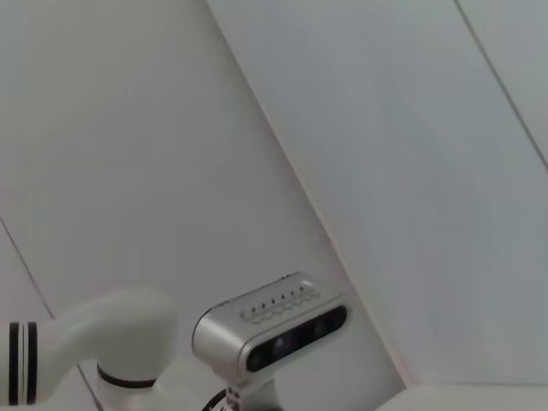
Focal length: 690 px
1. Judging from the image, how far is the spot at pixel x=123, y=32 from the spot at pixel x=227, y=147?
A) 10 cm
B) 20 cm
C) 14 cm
B) 20 cm
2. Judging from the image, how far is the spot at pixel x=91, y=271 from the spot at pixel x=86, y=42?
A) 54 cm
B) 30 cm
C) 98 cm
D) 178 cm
B) 30 cm
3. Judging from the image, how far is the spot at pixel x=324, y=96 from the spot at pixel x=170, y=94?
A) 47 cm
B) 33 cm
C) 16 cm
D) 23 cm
D) 23 cm
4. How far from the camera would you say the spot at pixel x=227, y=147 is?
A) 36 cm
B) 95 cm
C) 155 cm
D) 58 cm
B) 95 cm
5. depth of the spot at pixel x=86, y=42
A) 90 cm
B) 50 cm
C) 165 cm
A) 90 cm
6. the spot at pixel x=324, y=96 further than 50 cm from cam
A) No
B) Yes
B) Yes
